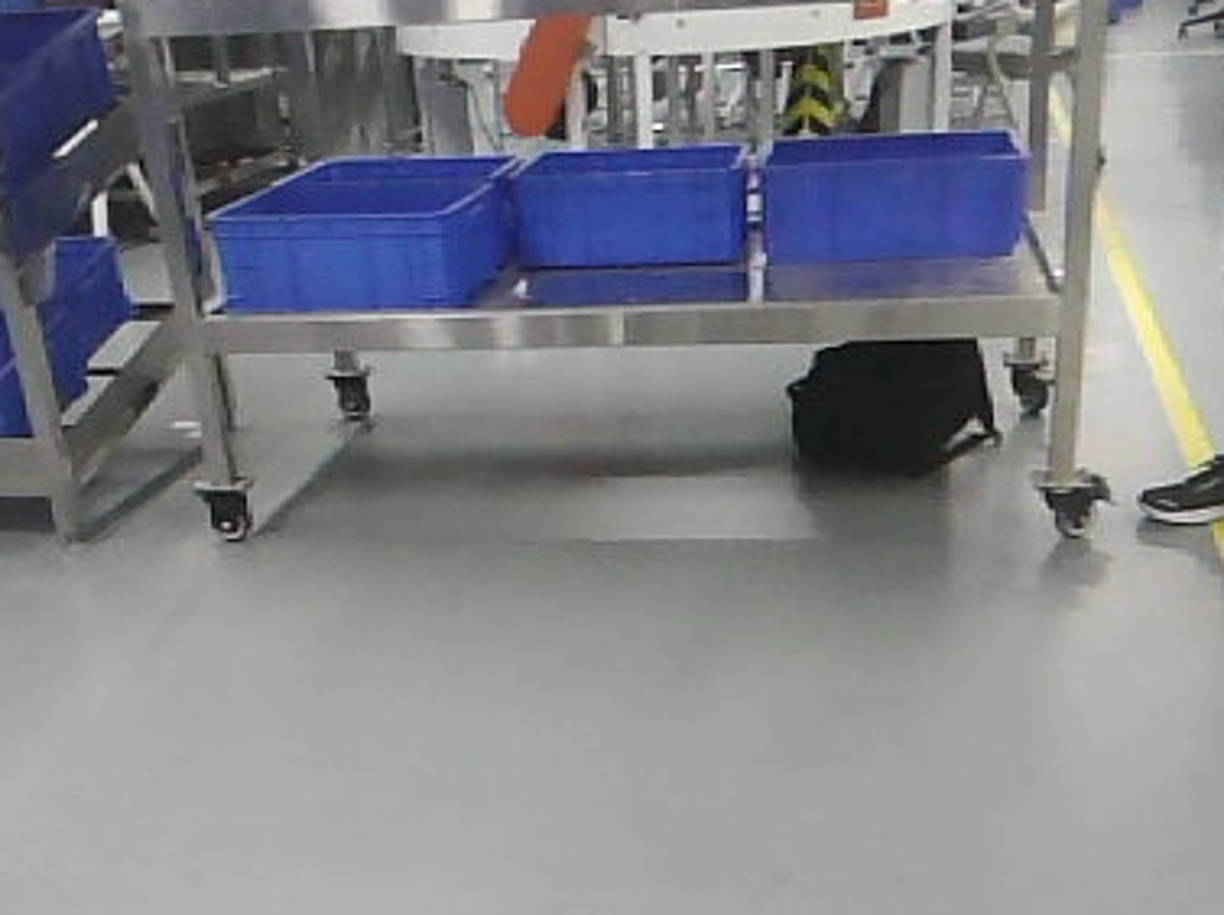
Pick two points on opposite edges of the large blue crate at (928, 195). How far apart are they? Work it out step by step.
Actual size ≈ 42.0 cm
Opposite edges: (763, 202), (1022, 192)
Size in the image = sqrt((1022 - 763)^2 + (202 - 192)^2) = 259 px
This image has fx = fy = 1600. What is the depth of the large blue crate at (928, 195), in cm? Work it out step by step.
Distance from the camera = focal length * actual size / size in the image = 1600 * 42.0 / 259 = 259.5 cm
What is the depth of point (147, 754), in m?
2.050
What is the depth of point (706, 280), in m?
2.628
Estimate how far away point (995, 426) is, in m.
2.886
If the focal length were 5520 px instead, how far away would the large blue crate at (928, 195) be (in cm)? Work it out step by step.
Distance from the camera = focal length * actual size / size in the image = 5520 * 42.0 / 259 = 895.1 cm
